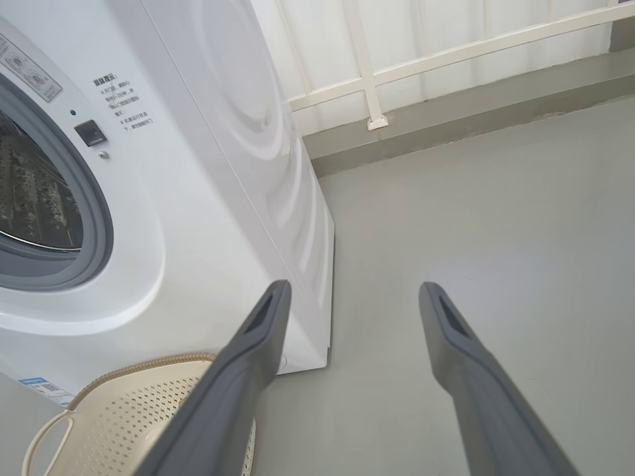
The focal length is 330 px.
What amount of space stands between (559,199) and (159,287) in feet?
2.511

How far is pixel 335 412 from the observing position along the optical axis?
0.480 metres

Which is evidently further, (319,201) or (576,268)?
(319,201)

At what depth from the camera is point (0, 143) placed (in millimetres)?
615

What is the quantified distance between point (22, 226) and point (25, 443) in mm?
466

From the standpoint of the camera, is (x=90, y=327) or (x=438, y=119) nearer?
(x=90, y=327)

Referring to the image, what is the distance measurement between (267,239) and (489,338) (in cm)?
36.4

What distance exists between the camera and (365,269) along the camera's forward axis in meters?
0.700

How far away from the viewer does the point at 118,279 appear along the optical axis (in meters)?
0.449

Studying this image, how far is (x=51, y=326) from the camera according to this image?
510 millimetres

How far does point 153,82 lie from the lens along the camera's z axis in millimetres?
278

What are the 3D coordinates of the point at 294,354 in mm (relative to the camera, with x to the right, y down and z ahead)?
(-36, 178, 502)

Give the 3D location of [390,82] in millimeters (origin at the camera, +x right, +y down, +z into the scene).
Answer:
(249, -531, 1080)

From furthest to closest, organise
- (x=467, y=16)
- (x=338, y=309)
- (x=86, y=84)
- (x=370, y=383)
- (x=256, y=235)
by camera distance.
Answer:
(x=467, y=16) → (x=338, y=309) → (x=370, y=383) → (x=256, y=235) → (x=86, y=84)

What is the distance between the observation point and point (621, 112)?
808mm

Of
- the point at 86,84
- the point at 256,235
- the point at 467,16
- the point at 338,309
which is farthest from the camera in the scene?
the point at 467,16

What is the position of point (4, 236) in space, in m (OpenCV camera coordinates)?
(-0.476, -0.002, 0.510)

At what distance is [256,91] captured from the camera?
0.486 metres

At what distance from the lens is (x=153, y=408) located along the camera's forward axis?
1.852ft

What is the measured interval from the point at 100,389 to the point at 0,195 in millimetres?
364

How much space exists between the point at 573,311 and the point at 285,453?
18.72 inches

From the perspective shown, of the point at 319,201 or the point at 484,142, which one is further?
the point at 484,142

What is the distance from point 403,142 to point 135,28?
86.6cm
